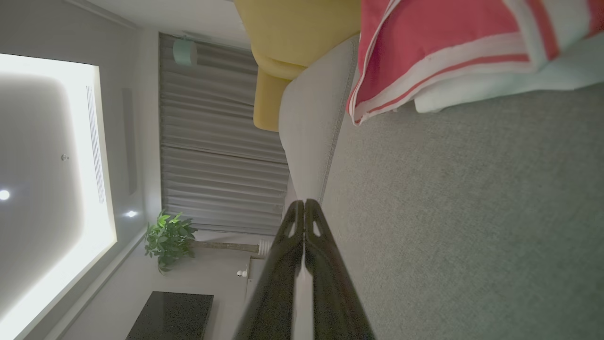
pixel (236, 146) depth:
11.7 feet
extra depth of pixel (250, 125) over the garment near (439, 42):
10.9 feet
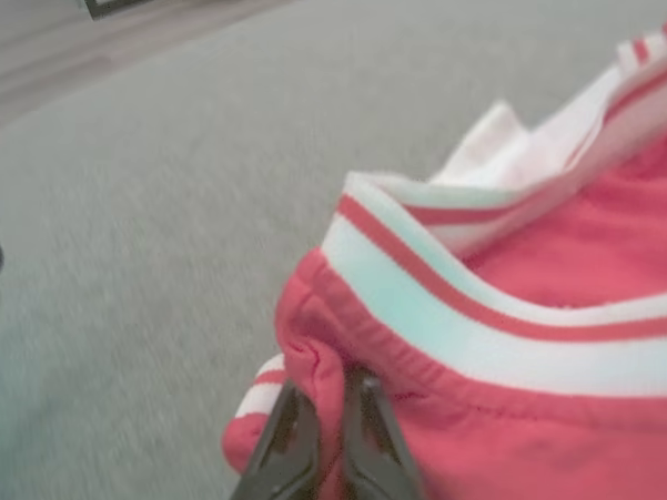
pixel (658, 245) depth:
0.5 feet
extra depth of pixel (133, 177) over pixel (210, 236):
0.2 feet
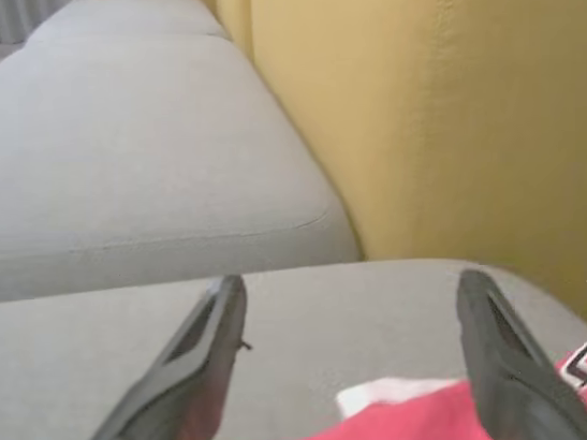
the yellow backrest near (471, 43) depth:
1.4 feet
extra depth of pixel (390, 136) over pixel (488, 22):
0.3 feet
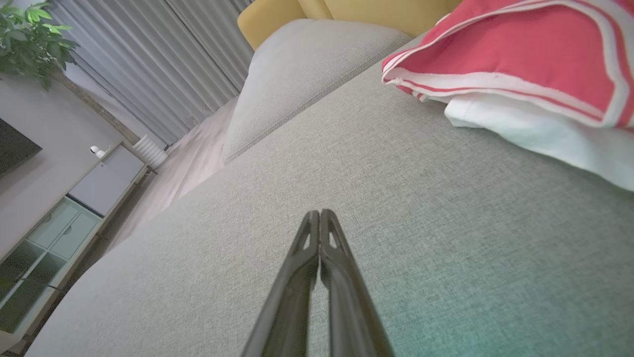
the garment near (515, 64) depth:
0.5 feet
extra depth of pixel (206, 61) over the low cabinet near (59, 218):
4.3 feet
